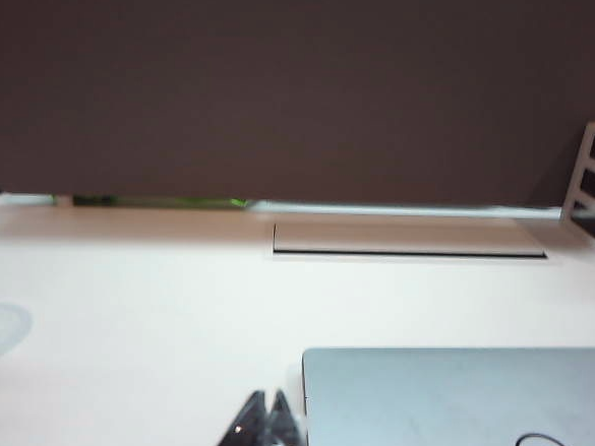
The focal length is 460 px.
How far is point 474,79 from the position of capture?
635mm

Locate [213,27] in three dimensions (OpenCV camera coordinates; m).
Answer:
(-0.108, -0.251, 0.601)

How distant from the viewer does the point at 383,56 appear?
619 millimetres

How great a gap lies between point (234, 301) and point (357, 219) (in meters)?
0.28

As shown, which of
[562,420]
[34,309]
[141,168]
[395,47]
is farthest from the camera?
[141,168]

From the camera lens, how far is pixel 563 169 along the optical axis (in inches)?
27.43

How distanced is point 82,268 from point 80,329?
12.3 cm

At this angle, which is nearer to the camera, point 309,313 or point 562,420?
point 562,420

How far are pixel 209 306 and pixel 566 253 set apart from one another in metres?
0.49

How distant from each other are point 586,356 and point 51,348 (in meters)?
0.48

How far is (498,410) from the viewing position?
0.34m

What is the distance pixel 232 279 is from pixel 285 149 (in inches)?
9.02

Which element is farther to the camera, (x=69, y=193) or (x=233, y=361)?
(x=69, y=193)

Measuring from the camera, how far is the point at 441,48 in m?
0.61

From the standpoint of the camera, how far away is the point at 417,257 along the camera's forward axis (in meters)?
0.61

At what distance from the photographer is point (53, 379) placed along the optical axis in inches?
15.32

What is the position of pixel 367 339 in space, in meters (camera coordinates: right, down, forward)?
(0.068, 0.114, 0.448)

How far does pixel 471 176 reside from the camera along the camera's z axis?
0.70 m

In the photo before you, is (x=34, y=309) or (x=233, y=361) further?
(x=34, y=309)

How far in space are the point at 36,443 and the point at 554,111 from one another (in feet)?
2.35

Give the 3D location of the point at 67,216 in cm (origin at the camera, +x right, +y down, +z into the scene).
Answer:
(-33.0, -0.9, 67.9)

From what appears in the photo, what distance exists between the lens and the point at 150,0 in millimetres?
587

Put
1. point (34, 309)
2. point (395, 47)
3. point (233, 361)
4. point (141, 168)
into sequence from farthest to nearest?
point (141, 168) → point (395, 47) → point (34, 309) → point (233, 361)
